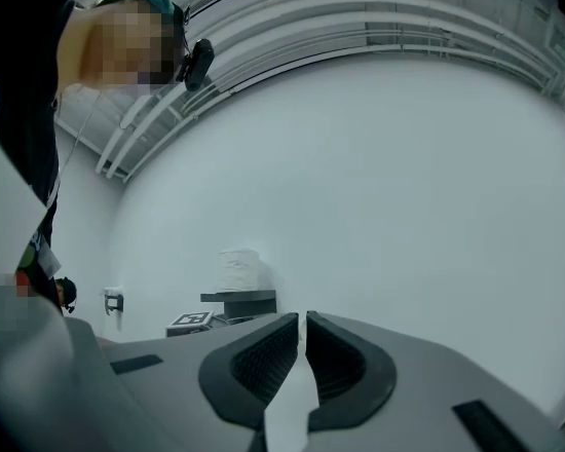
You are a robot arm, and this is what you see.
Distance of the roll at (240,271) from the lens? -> About 333 mm.
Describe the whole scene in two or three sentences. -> The view looks low across a grey surface, with a gripper's dark fingers at the bottom centre and a large, plain pale wall behind. A white roll sits on a dark stand in the background, and a person with a blurred face is partly visible at the left edge. White pipes run along the ceiling above.
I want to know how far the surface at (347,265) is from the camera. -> Looks like 330 mm.
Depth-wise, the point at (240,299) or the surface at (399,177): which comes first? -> The point at (240,299) is the nearer one.
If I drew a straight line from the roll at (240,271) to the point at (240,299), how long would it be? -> ~61 mm
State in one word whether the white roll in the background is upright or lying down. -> Upright
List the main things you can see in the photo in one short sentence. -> A gripper with dark fingers, a grey tabletop, a white roll on a dark stand, a partly visible person, a plain wall and overhead pipes.
